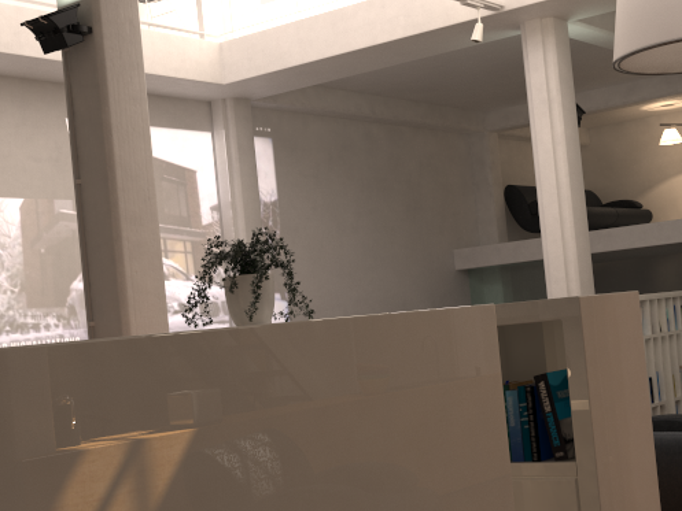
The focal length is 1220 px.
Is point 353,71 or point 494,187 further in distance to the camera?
point 494,187

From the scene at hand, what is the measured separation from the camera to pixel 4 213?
13571 mm

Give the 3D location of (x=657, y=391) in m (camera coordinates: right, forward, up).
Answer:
(3.73, 14.07, -1.60)

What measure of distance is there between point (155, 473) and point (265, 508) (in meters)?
0.39

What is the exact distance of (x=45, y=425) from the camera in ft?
8.69

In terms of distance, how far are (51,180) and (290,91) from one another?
417 cm

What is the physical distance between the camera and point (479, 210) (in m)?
21.2

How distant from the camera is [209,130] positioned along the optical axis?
1620 centimetres

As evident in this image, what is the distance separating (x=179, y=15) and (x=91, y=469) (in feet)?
42.2

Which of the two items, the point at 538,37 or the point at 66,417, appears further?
the point at 538,37

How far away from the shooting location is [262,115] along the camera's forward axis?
672 inches

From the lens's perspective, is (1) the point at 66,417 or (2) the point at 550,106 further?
(2) the point at 550,106

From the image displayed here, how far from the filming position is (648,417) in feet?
16.4

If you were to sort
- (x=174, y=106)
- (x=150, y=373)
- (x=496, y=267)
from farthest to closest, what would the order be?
1. (x=496, y=267)
2. (x=174, y=106)
3. (x=150, y=373)

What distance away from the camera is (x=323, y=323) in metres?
3.41

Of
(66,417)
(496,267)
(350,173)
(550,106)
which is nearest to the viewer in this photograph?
(66,417)

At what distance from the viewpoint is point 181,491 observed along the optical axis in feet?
9.61

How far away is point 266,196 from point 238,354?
13.9 metres

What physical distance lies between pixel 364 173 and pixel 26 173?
20.5 ft

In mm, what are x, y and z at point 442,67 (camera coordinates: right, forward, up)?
(1421, 16991, 2617)

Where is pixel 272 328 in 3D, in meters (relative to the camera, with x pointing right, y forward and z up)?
(-0.18, 3.25, -0.19)

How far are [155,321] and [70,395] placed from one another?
5524mm

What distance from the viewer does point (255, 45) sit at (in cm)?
1480
